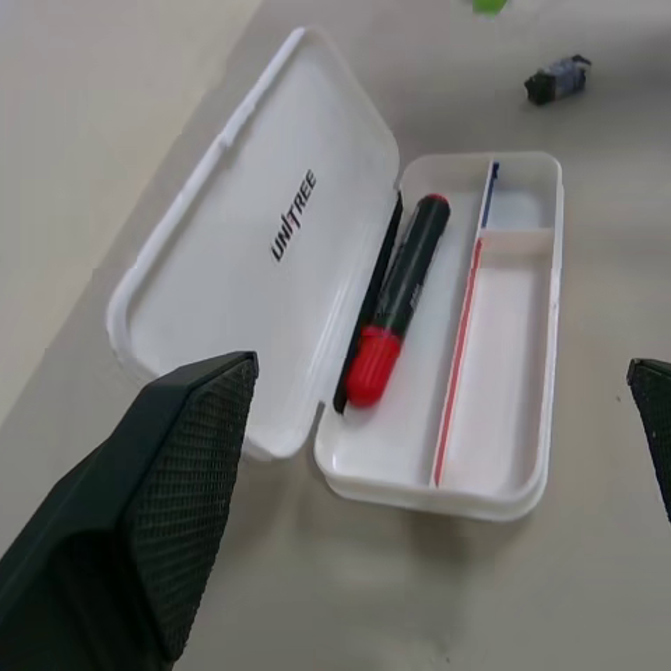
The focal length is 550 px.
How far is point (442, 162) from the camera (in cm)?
31.6
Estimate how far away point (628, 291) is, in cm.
24.9
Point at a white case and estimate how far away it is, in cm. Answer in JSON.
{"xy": [506, 364], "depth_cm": 23.6}
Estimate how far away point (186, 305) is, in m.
0.184
